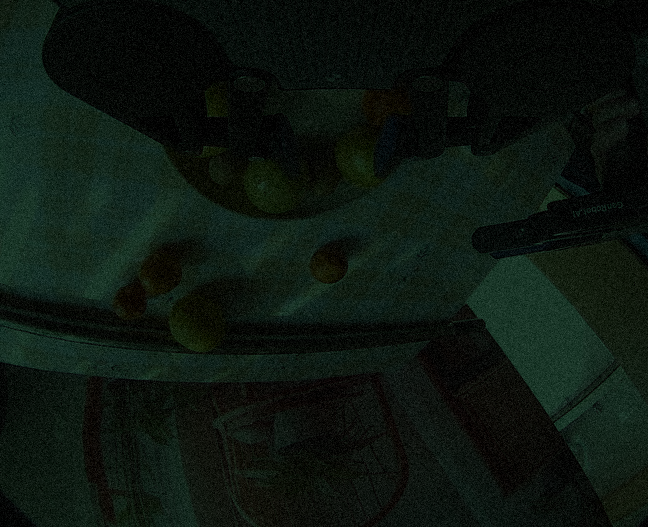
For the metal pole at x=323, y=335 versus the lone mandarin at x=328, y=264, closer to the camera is the lone mandarin.
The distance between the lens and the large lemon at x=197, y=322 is 24.7cm.
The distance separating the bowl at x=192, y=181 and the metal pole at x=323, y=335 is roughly 27.3cm.
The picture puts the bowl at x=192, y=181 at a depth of 18.3cm.
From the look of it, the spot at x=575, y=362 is 84.3cm from the camera.
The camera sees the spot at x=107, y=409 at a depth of 59.2cm.
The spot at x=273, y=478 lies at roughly 49.7cm from the camera.
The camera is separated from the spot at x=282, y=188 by 19.6cm.
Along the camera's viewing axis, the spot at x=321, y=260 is 28.8cm out.
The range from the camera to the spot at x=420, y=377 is 64.6cm.
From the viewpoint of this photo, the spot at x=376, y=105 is 19.0cm away.
